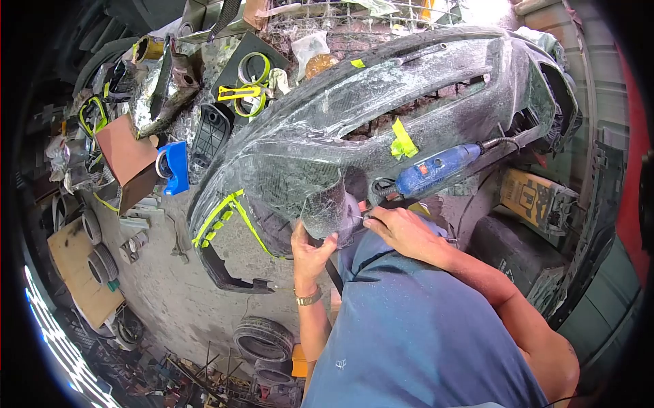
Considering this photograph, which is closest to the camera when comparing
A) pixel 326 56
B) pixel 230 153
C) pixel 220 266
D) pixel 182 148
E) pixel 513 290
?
pixel 513 290

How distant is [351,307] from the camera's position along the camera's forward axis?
1.085 feet

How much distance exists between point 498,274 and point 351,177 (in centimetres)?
32.5

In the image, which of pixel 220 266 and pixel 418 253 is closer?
pixel 418 253

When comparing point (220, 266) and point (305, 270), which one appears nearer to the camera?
point (305, 270)

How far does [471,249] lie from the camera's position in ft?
4.926

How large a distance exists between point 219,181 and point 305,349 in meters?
0.407

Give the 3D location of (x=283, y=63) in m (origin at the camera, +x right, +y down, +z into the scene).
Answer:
(-0.128, -0.334, 0.409)

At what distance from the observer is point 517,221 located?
44.81 inches

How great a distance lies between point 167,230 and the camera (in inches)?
60.86

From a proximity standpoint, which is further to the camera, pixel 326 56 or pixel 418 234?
pixel 326 56

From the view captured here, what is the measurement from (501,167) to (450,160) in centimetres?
145.0

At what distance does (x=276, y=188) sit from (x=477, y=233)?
1.611m

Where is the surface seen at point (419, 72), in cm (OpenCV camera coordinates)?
(15.3, -24.1, 31.0)

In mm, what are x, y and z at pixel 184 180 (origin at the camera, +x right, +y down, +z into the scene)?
(-493, -74, 545)

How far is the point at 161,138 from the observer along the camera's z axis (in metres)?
0.510

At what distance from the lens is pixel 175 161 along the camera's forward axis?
1.579 ft

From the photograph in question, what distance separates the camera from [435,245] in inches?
12.06

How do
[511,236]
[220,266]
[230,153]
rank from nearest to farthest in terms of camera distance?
[230,153]
[220,266]
[511,236]

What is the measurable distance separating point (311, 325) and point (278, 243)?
0.647 ft

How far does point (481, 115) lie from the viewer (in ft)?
0.997

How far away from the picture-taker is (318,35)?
0.387 meters

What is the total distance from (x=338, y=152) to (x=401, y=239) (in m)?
0.173
